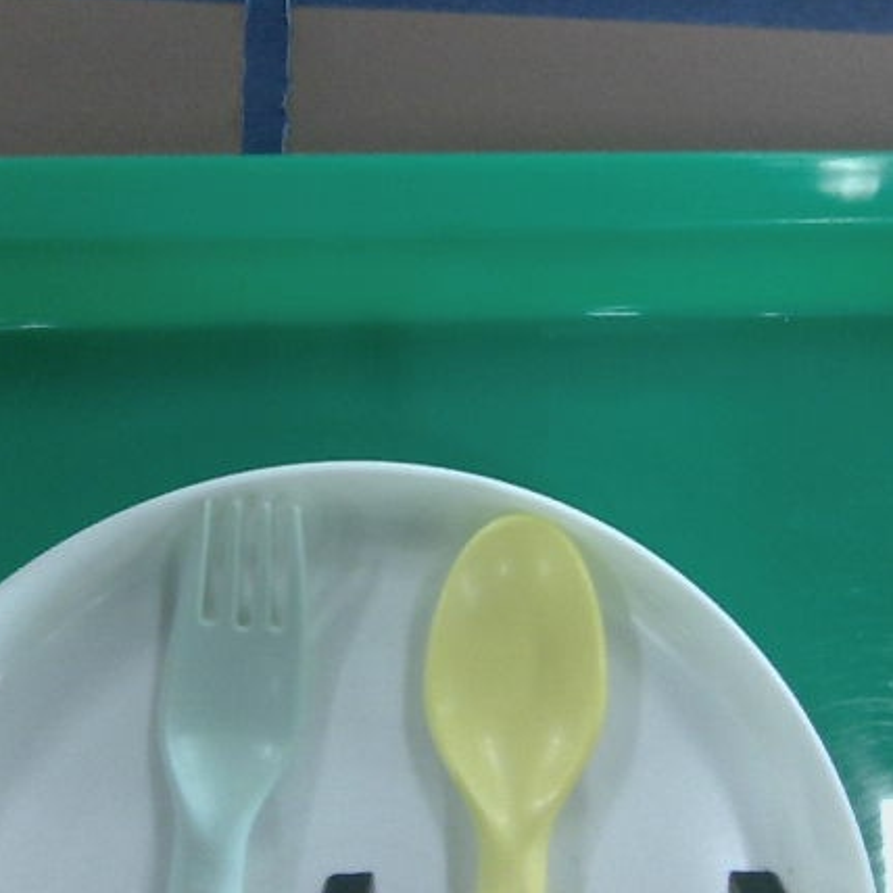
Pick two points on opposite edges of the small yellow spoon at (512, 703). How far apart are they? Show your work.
Physical size ≈ 3.3 cm
Edges: (424, 703), (608, 703)
Size in the image = 608 - 424 = 184 px
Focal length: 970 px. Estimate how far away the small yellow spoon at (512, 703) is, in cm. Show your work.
Distance from the camera = focal length × physical size / size in the image = 970 × 3.3 / 184 = 17.4 cm
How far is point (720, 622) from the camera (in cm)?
17.1
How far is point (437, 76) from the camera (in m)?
0.203
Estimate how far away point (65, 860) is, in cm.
17.2
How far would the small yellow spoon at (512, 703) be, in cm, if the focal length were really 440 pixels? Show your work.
Distance from the camera = focal length × physical size / size in the image = 440 × 3.3 / 184 = 7.9 cm
